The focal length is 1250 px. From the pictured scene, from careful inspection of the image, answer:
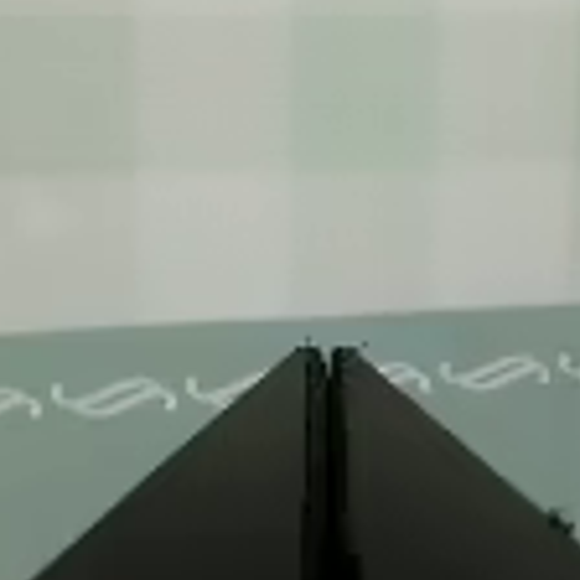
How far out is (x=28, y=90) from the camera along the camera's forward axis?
30.9cm

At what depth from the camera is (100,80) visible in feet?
1.020

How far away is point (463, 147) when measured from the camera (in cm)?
33.3

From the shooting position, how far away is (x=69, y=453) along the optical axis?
334 millimetres

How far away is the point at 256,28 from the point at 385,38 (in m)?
0.034

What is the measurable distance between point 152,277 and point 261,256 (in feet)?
0.095

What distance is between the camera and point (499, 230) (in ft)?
1.116

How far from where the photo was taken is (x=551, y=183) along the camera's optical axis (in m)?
0.340

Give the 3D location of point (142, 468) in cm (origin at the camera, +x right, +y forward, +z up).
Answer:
(-3.9, 33.8, -4.8)

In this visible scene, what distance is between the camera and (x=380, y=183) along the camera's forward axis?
0.331 metres

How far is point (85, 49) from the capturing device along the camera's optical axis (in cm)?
30.8

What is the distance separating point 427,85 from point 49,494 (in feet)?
0.483

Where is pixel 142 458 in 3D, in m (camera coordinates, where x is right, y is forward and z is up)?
(-0.039, 0.338, -0.045)

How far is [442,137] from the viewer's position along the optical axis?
1.085 feet

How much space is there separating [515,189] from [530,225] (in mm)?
11

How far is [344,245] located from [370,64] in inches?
1.92

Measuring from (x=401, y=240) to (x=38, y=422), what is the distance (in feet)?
0.350

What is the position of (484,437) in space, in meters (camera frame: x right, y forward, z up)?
(0.055, 0.353, -0.042)
